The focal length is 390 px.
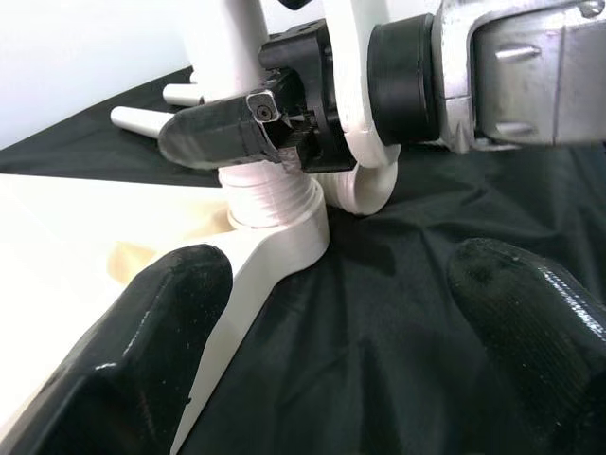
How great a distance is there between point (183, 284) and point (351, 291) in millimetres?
150

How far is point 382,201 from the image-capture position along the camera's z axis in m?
0.263

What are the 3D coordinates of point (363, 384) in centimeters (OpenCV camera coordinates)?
(2.4, 7.2, 17.5)

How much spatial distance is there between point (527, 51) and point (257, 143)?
0.289 ft

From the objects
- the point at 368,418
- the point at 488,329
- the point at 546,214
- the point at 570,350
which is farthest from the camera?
the point at 546,214

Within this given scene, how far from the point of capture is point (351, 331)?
0.646 feet

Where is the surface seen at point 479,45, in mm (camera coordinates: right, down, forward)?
(48, -51, 107)

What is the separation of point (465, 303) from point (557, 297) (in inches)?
1.00

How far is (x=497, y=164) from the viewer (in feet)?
0.928

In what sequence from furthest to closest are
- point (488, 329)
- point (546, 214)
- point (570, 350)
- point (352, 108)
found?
point (546, 214)
point (352, 108)
point (488, 329)
point (570, 350)

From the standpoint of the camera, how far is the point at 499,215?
243 millimetres

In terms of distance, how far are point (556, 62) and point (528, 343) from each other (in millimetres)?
74

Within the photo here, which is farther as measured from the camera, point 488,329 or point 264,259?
point 264,259

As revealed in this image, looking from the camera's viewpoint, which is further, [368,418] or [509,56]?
[368,418]

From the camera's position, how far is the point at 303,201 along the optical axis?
0.219 meters

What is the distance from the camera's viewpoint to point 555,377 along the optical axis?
0.064 meters

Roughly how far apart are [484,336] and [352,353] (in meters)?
0.110

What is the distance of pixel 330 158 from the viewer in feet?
0.472

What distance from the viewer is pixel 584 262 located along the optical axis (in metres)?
0.206

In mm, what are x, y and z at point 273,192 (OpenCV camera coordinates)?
(-20, -19, 208)

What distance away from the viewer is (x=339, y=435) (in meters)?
0.159
